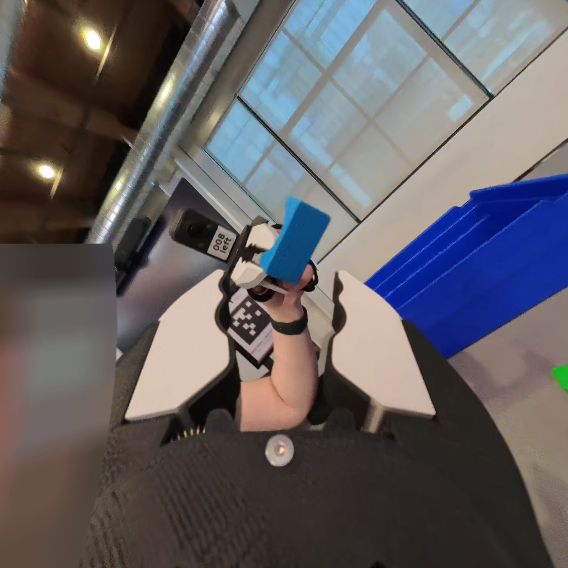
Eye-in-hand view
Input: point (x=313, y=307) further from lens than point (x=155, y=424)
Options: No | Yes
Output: Yes
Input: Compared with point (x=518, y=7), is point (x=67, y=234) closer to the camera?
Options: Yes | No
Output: No
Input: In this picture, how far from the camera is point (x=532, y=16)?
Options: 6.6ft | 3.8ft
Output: 6.6ft
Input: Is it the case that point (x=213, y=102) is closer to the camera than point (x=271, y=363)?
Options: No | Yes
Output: No
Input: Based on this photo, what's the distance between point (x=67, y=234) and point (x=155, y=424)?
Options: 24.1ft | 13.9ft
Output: 13.9ft
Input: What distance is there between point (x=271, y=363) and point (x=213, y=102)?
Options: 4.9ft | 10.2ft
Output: 10.2ft
